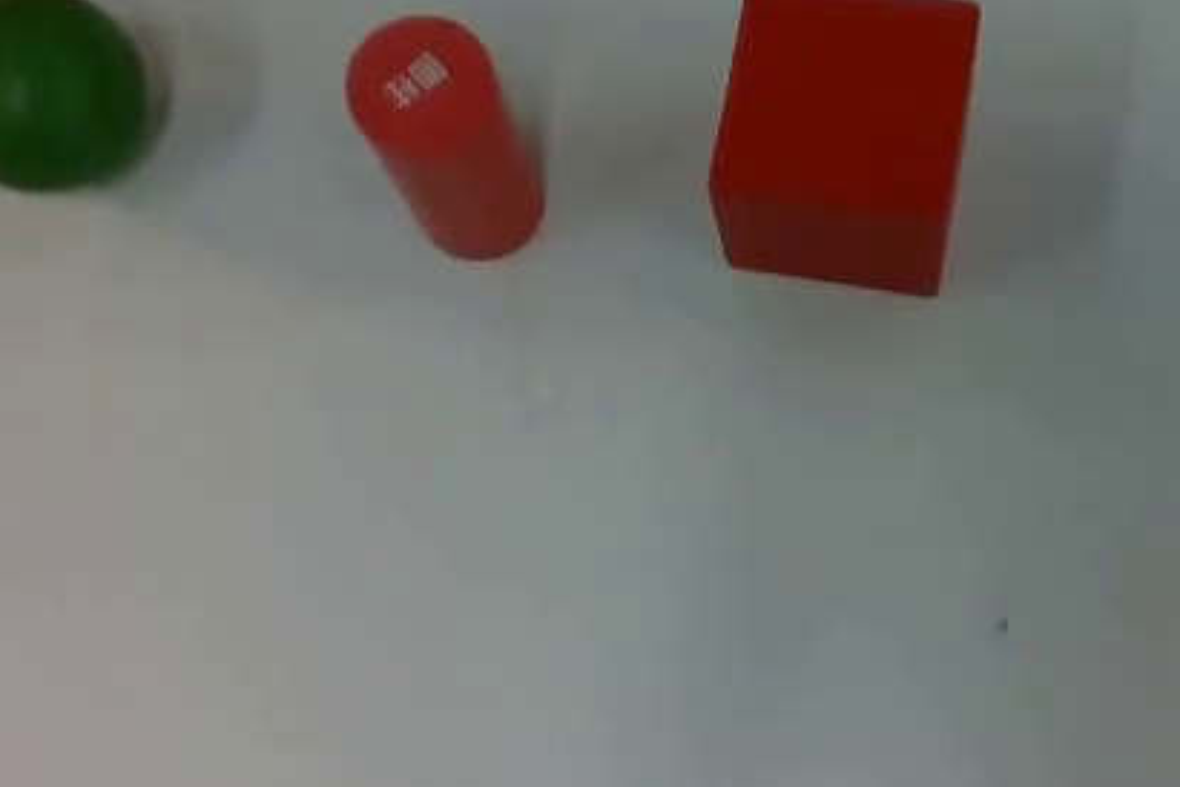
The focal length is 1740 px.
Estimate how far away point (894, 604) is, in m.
0.37
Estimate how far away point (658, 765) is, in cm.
36.2
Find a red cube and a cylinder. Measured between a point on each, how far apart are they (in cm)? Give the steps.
Red cube: pixel (834, 173), depth ≈ 34.0 cm
Cylinder: pixel (426, 96), depth ≈ 33.7 cm
Offset in the image plane ≈ 8.0 cm
Depth offset = 34.0 - 33.7 = 0.3 cm
Distance = √(offset in the image plane² + depth offset²) = √(8.0² + 0.3²) = 8.0 cm
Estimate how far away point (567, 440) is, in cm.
38.2
